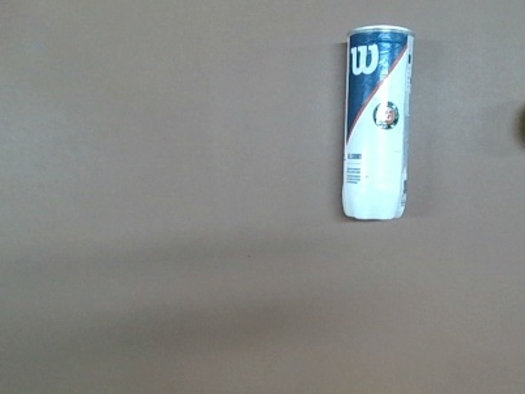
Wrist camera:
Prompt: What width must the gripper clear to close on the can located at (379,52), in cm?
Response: 7.0 centimeters

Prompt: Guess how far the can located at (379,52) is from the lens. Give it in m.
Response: 0.543 meters

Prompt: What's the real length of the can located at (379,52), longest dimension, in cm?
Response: 20.9 centimeters

